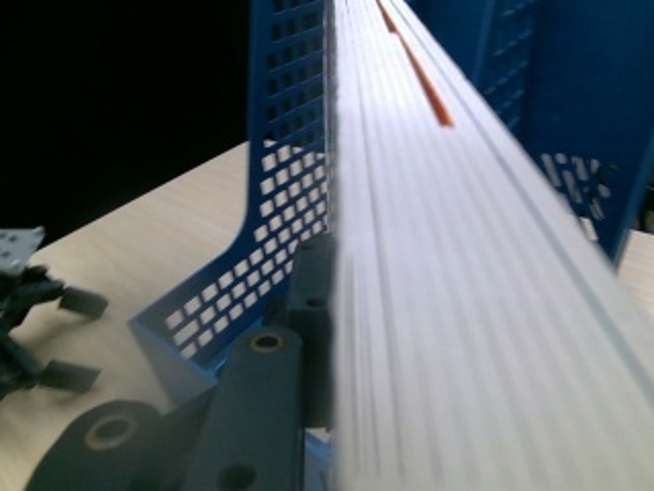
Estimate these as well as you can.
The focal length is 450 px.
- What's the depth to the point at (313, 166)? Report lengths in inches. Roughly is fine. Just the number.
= 16
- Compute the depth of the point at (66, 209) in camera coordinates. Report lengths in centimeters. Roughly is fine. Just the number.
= 102
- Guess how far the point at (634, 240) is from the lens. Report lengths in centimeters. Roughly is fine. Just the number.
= 44
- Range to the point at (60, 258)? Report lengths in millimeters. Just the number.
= 536
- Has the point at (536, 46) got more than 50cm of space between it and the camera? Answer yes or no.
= no
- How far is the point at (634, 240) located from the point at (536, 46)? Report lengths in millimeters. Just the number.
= 256
